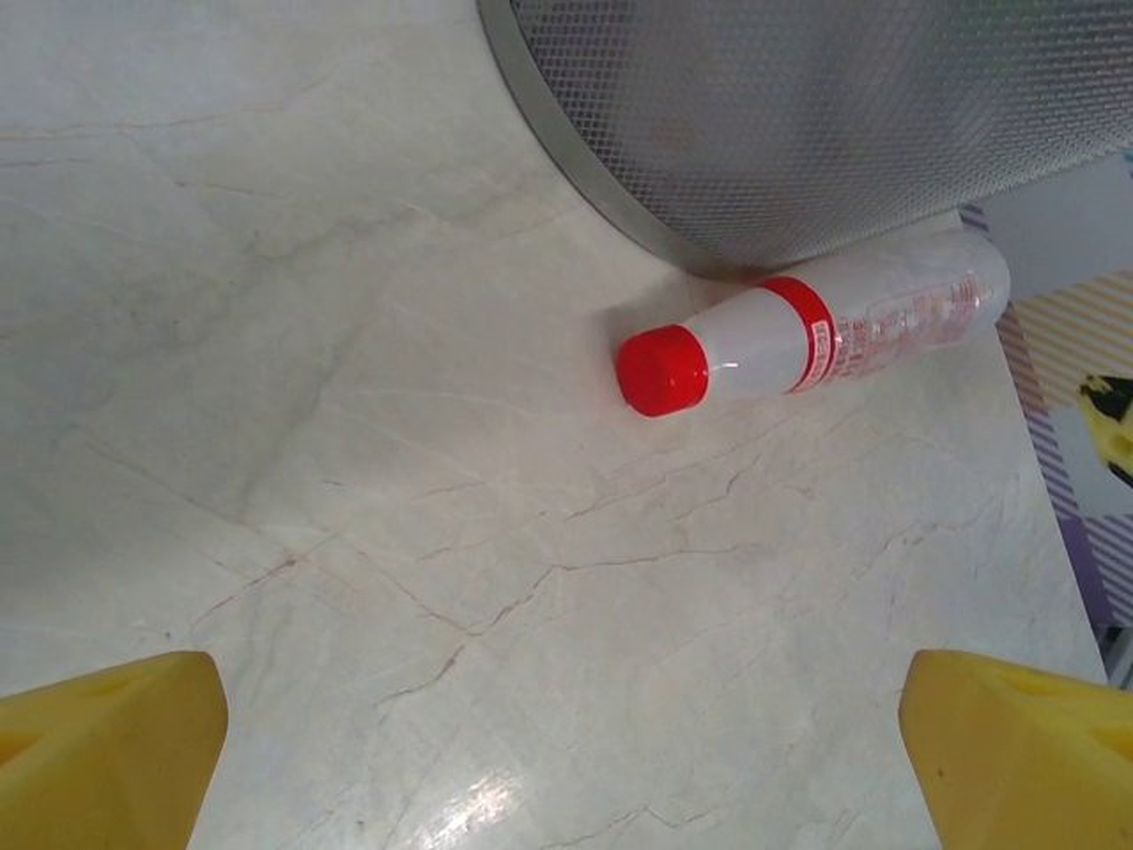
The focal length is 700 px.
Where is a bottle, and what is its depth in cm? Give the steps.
Location: (843, 314)
Edge pixels: (796, 267), (829, 380)
Size in pixels = sqrt((829 - 796)^2 + (380 - 267)^2) = 118 px
Actual size ≈ 4.6 cm
Distance from the camera = focal length * actual size / size in pixels = 700 * 4.6 / 118 = 27.3 cm
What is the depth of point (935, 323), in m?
0.291
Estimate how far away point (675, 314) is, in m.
0.279
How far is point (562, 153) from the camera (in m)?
0.251
